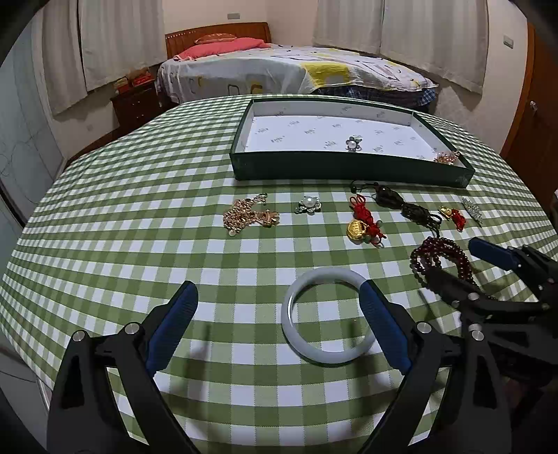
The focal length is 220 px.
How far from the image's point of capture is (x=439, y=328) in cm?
11.8

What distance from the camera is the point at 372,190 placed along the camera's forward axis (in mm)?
220

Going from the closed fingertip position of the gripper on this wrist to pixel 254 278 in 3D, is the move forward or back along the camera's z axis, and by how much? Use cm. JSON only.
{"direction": "forward", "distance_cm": 2.6}

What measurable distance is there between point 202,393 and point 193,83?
150.4 centimetres

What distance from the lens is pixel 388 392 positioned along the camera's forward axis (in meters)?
0.094

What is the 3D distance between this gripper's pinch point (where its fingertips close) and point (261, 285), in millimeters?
27

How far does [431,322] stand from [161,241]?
242 millimetres

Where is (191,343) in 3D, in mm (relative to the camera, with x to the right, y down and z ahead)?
(-60, 80, 122)

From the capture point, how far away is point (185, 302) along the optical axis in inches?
3.78

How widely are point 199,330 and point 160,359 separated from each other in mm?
69

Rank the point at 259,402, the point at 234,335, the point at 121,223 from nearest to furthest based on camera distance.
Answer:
the point at 259,402 < the point at 234,335 < the point at 121,223

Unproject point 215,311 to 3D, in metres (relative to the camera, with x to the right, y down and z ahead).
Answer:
(-0.045, 0.061, 0.138)

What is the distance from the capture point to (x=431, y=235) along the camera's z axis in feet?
0.581

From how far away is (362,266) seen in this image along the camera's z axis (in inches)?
6.31

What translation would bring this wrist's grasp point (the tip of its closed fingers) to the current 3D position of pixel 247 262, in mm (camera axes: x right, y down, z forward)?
(-25, -6, 35)

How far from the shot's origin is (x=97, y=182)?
25.8cm

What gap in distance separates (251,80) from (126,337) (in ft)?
2.836

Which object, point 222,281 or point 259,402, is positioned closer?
point 259,402

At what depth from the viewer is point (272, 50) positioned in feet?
4.031

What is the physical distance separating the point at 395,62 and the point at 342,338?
6.593 ft

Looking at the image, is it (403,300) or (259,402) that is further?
(403,300)

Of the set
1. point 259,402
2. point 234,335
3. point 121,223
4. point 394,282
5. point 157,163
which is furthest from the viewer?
point 157,163

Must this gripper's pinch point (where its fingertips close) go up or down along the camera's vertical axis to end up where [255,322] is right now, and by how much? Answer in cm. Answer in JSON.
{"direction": "down", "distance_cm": 3.1}

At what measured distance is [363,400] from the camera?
0.093m

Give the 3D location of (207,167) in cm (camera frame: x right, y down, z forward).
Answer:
(-9.1, -7.4, 25.6)

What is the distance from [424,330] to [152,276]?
0.189 metres
